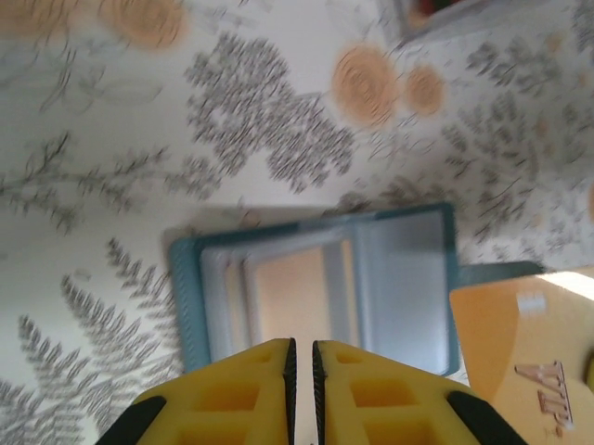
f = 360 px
Depth-wise, the spot at pixel x=433, y=305 exceeds the spot at pixel x=237, y=239 by forty-nine millimetres.
The distance between the lens and the orange card at pixel x=520, y=352 is one hundred thirty-three millimetres.
Comparing how far the spot at pixel x=574, y=45 and the spot at pixel x=68, y=382 are from the camera, the nearer is the spot at pixel x=68, y=382.
The range from the camera to the spot at pixel x=99, y=248 is one hundred thirty-three millimetres.
Looking at the spot at pixel x=433, y=400 and the spot at pixel x=53, y=60, the one further back is the spot at pixel x=53, y=60.
A string stretched from the spot at pixel x=433, y=400 to the spot at pixel x=574, y=45 would measure three hundred thirty-two millimetres.
